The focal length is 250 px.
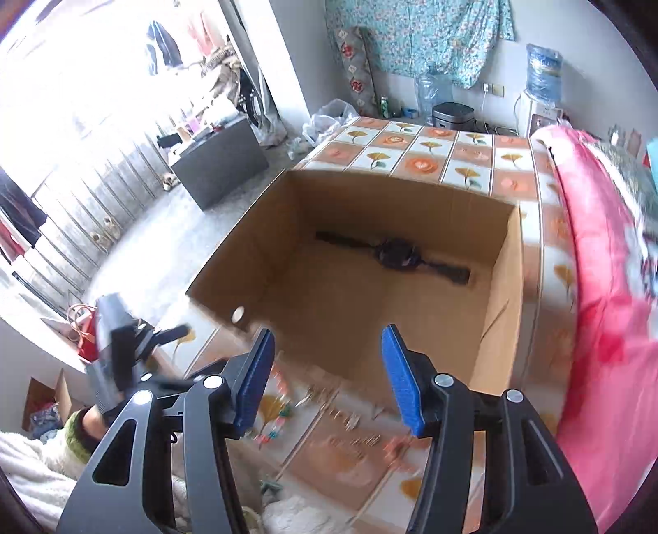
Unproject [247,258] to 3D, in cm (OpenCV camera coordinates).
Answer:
(-9.6, -1.6, 29.8)

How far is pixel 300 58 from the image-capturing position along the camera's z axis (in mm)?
1232

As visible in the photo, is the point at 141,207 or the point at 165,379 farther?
the point at 141,207

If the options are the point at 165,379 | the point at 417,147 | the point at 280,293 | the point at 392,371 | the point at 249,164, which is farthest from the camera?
the point at 249,164

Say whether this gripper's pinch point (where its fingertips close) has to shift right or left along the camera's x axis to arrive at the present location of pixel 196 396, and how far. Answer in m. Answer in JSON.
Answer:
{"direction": "left", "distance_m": 0.041}

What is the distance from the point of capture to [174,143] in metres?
1.42

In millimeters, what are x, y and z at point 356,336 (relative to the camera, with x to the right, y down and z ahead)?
(35, 75, 285)

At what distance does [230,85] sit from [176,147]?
0.66m

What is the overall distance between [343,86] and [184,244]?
167.8 centimetres

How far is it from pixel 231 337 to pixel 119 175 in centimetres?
247.1

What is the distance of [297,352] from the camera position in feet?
0.96

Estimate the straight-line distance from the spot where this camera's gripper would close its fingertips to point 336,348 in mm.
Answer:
163

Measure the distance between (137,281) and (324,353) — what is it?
1605 mm

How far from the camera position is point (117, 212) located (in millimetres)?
1776

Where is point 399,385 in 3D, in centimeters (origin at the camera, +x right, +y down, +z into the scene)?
(2.7, 4.3, 8.5)

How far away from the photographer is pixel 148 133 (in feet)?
5.62

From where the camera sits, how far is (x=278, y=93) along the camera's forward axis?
146.9 cm

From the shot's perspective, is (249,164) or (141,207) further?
(141,207)

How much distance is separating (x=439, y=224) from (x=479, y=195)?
0.07 metres

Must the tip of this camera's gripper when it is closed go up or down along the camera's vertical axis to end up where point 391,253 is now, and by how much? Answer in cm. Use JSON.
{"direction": "up", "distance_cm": 6.1}

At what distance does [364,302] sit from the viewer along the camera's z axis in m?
0.31

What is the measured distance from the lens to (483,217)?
24.6 cm

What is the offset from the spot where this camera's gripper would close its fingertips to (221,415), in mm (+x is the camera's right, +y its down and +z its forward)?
(-32, 6, -68)

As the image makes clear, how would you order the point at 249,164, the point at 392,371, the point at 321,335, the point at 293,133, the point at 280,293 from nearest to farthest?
the point at 392,371 < the point at 321,335 < the point at 280,293 < the point at 249,164 < the point at 293,133

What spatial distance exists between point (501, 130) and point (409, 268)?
6.175 ft

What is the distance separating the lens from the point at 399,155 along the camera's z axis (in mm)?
491

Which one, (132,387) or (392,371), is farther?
(132,387)
